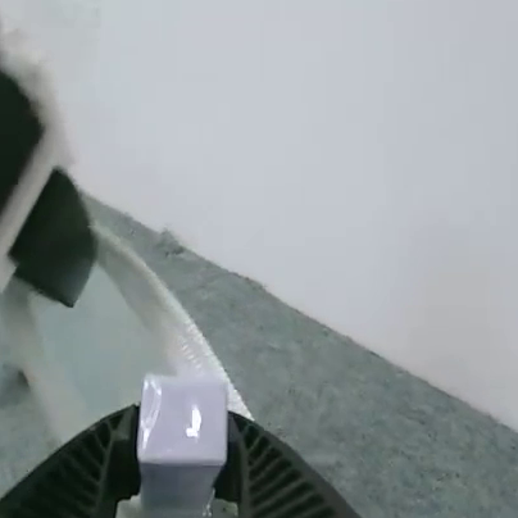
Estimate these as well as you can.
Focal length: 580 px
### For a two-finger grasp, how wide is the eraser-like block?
about 1.7 centimetres

